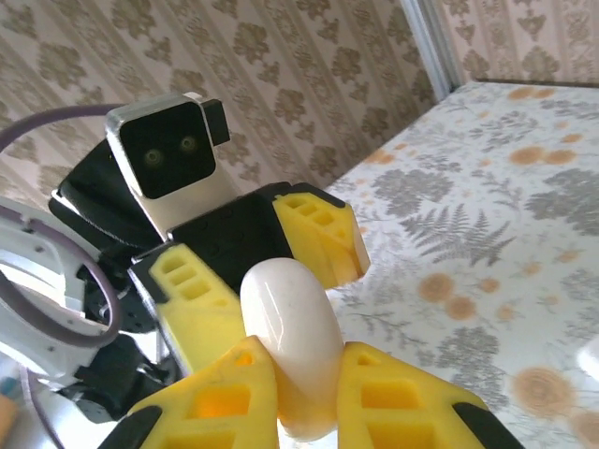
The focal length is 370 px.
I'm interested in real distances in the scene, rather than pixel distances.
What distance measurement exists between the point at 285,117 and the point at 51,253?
519mm

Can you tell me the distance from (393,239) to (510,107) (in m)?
0.32

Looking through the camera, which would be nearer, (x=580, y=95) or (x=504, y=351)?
(x=504, y=351)

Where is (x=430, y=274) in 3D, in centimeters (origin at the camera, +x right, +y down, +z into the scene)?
(15.3, 6.0, 43.7)

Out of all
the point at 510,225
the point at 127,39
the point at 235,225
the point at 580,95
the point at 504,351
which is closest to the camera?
the point at 235,225

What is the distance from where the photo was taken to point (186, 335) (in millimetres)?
127

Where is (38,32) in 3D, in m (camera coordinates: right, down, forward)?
(-0.404, -0.294, 0.554)

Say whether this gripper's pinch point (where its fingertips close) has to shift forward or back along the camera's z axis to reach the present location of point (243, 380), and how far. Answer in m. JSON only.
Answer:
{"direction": "back", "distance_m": 0.021}

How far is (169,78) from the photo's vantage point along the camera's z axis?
25.08 inches

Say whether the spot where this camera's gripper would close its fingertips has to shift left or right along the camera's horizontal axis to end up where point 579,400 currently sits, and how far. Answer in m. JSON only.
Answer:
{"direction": "right", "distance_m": 0.210}

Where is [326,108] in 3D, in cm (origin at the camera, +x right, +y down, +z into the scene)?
(4.9, -23.9, 75.2)

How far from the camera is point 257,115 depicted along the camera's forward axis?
28.06 inches

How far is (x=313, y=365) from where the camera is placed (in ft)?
0.26

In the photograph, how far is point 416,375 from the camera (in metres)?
0.07

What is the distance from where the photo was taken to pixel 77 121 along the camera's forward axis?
612 millimetres

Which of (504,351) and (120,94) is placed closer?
(504,351)

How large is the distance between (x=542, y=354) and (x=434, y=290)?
0.413 feet

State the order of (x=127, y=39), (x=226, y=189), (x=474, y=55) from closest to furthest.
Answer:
1. (x=226, y=189)
2. (x=127, y=39)
3. (x=474, y=55)

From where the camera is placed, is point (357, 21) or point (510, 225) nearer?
point (510, 225)

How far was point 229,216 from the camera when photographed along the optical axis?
19.7 centimetres

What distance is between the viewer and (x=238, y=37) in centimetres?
65.0

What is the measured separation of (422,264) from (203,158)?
1.136 ft

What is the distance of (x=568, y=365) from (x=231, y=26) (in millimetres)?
671

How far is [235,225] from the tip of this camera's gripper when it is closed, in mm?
116

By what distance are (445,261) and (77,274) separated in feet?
1.27

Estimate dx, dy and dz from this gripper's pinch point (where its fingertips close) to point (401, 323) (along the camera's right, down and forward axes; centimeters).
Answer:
(11.0, 7.6, 31.7)

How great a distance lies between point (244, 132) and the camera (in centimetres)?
71.6
